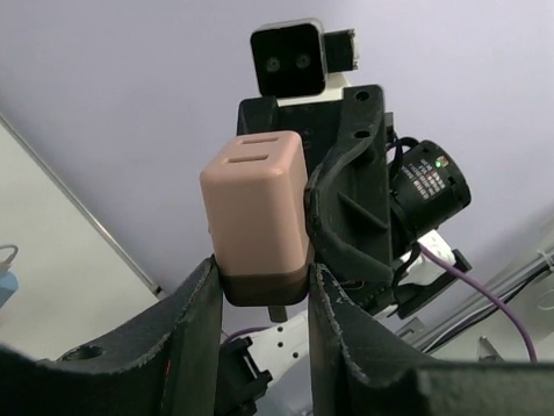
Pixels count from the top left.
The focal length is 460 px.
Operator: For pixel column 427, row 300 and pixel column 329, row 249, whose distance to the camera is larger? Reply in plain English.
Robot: The farther one is pixel column 427, row 300.
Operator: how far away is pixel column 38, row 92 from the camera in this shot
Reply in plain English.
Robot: Somewhere near 79.1 cm.
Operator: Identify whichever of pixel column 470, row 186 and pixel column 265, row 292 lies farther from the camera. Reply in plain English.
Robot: Pixel column 470, row 186 is further.
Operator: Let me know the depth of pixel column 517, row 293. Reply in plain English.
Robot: It's roughly 78.0 cm from the lens.
